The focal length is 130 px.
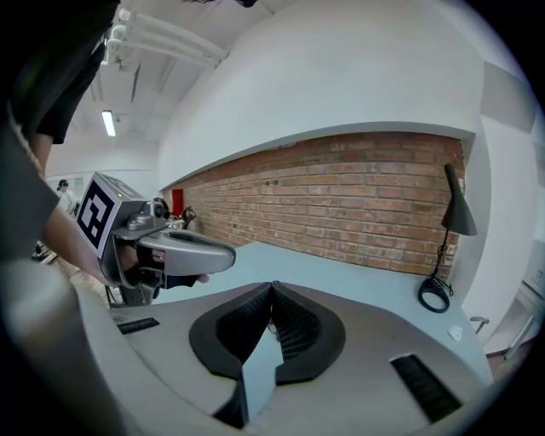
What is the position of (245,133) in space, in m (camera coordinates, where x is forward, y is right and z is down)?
(0.744, -0.179, -0.573)

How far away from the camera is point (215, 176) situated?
1.238m

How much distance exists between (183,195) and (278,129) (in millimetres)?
2059

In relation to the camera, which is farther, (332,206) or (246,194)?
(246,194)

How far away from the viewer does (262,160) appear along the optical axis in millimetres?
860

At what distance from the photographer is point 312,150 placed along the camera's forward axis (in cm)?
65.1

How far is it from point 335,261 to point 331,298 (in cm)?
68.6

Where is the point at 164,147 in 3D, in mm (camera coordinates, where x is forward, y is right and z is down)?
(2326, -2617, -1759)

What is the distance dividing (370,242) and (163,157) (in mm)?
3942

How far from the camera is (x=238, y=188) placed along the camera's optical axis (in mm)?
1049

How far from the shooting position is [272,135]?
0.631 meters

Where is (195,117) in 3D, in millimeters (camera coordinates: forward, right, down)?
(1192, -955, -1274)

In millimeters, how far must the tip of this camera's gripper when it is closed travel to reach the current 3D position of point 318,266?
592

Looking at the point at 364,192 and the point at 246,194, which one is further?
the point at 246,194

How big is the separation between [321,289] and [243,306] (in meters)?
0.487

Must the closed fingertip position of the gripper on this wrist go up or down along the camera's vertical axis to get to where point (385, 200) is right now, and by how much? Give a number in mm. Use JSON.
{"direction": "up", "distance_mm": 145}

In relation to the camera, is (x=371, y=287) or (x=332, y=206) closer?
(x=371, y=287)

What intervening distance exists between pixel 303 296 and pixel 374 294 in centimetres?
51.7

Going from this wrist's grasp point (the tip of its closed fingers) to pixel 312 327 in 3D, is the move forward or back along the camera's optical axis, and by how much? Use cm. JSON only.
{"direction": "back", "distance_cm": 4.9}

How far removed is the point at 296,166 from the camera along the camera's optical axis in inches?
28.45

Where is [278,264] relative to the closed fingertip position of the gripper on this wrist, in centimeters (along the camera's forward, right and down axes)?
(55.6, 3.8, 18.1)

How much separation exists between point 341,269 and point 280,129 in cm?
78.5

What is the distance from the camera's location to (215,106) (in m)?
0.927

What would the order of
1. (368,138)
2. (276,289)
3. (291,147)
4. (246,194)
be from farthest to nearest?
(246,194) → (291,147) → (368,138) → (276,289)

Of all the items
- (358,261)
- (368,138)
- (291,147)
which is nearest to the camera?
(368,138)

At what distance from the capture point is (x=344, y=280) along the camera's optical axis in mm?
487

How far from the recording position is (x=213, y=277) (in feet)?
1.744
